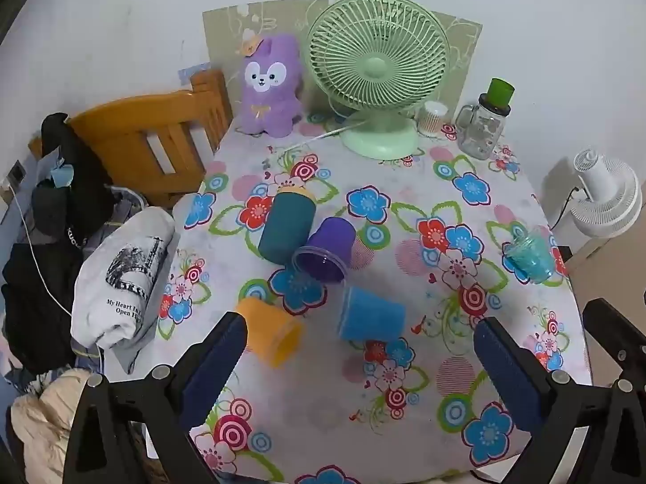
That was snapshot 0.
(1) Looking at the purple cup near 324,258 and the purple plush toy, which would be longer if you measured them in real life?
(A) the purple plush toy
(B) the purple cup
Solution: A
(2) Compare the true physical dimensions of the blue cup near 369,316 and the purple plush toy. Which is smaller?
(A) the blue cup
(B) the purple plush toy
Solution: A
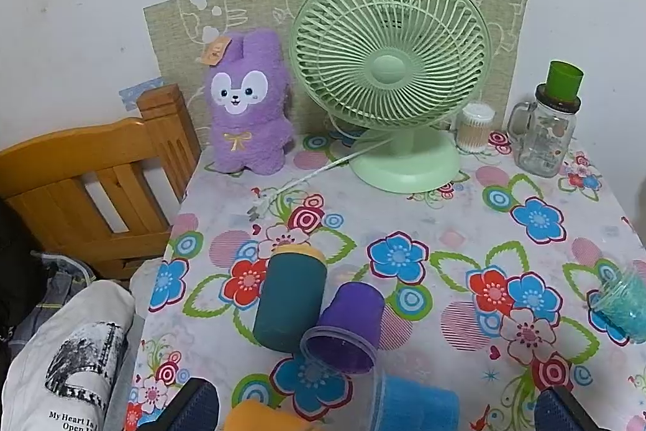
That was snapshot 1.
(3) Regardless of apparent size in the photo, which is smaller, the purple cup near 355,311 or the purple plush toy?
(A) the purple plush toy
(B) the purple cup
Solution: B
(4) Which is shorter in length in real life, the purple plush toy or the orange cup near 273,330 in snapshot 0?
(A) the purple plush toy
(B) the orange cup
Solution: B
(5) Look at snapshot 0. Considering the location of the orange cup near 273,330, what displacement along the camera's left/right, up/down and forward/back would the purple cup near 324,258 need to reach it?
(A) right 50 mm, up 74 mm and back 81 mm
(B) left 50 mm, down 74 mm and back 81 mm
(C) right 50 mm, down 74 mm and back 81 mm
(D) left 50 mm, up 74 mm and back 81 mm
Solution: B
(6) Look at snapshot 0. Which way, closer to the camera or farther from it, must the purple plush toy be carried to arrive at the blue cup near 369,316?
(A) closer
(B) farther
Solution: A
